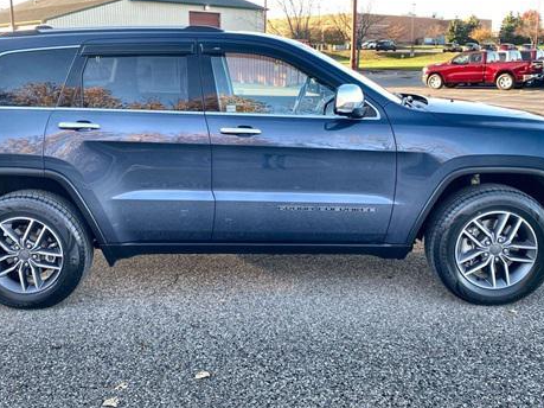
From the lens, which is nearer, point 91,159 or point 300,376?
point 300,376

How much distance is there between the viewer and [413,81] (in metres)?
29.2

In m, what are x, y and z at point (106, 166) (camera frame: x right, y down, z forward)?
(-1.08, -0.24, 3.55)

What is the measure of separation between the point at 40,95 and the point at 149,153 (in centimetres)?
84

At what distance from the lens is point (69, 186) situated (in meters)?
3.58

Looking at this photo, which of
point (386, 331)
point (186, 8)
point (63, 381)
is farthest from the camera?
point (186, 8)

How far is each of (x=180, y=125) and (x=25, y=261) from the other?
4.60ft

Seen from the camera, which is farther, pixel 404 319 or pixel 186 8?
pixel 186 8

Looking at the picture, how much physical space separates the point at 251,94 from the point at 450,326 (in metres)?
1.98

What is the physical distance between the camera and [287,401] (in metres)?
2.80

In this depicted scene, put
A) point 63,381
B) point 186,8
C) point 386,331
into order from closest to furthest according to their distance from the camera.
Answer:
point 63,381
point 386,331
point 186,8

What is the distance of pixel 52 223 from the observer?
361 cm

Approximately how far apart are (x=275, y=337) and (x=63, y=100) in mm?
2058

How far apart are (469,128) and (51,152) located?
8.99 feet

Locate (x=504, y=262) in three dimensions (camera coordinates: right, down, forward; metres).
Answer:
(1.57, 0.39, 3.81)

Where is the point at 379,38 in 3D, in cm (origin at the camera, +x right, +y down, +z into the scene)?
(1371, -2104, 6942)

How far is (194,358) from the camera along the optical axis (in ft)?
10.4

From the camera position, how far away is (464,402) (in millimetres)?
2808

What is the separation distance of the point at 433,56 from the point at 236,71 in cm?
5606

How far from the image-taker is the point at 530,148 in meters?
3.65

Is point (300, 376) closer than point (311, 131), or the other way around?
point (300, 376)

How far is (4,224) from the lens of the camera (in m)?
3.63

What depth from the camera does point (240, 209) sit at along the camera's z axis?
3638 mm
